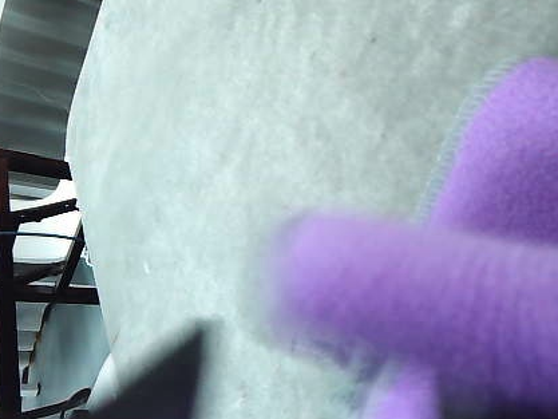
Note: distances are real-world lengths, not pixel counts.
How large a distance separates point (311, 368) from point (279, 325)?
138 mm

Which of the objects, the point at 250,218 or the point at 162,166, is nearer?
the point at 250,218

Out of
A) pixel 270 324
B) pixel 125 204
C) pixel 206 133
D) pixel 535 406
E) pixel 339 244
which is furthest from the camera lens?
pixel 125 204

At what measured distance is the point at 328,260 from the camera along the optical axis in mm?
101

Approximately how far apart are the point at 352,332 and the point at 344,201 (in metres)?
0.13

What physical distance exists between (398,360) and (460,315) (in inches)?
0.53

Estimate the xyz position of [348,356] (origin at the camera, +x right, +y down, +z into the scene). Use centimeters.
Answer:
(1.2, 2.5, 10.4)

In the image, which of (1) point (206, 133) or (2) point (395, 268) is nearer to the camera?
(2) point (395, 268)

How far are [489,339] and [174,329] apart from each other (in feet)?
0.88

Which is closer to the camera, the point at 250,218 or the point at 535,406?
the point at 535,406

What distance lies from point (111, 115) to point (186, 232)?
0.21 meters

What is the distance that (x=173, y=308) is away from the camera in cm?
34.2

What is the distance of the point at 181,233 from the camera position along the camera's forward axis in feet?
1.15

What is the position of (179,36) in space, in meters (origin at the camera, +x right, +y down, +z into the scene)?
(-0.066, -0.115, 0.405)

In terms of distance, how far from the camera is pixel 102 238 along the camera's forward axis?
479mm

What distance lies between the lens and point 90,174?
539 millimetres

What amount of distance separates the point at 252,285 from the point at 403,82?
11.7cm

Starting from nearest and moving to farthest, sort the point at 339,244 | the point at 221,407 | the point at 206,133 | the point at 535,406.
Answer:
1. the point at 535,406
2. the point at 339,244
3. the point at 221,407
4. the point at 206,133

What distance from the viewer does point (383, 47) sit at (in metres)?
0.22

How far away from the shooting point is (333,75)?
24.4 cm

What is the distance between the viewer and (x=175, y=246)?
354mm

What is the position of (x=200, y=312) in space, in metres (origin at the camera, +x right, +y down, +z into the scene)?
(-0.040, 0.052, 0.313)

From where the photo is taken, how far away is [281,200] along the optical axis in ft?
0.86
